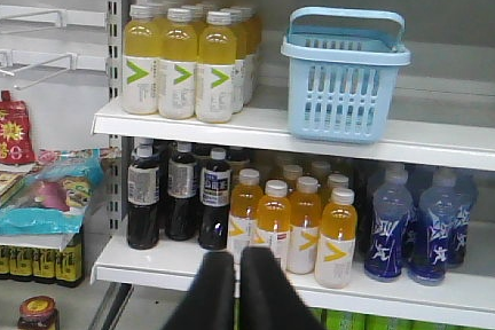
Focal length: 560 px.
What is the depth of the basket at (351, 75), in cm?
85.1
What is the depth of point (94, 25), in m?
1.25
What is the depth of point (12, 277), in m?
1.43
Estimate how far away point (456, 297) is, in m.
1.04
